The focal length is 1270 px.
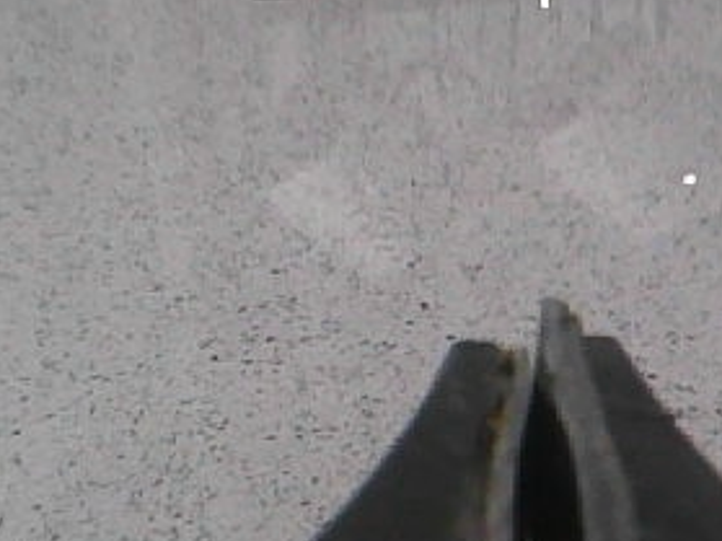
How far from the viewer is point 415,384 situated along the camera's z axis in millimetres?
382

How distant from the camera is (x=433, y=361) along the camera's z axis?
1.276ft

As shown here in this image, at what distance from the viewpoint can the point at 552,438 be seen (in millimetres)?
103

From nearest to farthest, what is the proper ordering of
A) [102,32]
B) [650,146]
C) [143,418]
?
[143,418] < [650,146] < [102,32]

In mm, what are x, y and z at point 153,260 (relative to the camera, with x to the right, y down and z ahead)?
(-68, -4, 442)

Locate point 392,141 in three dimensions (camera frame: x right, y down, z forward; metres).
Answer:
(0.012, -0.050, 0.491)

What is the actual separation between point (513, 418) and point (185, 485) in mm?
272

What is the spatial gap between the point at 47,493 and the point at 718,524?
30.5 centimetres

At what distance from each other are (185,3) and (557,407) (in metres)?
0.526

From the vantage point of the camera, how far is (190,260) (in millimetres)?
440

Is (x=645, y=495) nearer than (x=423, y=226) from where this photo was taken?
Yes

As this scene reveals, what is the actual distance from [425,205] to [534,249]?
4.6 centimetres

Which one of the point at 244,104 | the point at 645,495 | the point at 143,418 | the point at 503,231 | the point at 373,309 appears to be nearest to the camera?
the point at 645,495

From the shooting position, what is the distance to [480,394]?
10.1cm

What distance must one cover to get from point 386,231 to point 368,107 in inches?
3.44

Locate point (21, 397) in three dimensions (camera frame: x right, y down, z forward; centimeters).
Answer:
(-9.7, 3.5, 39.3)

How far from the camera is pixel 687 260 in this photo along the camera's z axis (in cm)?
41.9

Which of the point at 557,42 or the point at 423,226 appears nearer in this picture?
the point at 423,226

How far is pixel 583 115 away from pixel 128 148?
0.176 metres

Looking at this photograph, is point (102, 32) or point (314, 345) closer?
point (314, 345)

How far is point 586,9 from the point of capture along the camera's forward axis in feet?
1.877

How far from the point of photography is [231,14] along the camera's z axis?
0.589 m

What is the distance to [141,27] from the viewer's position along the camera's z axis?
58.2cm
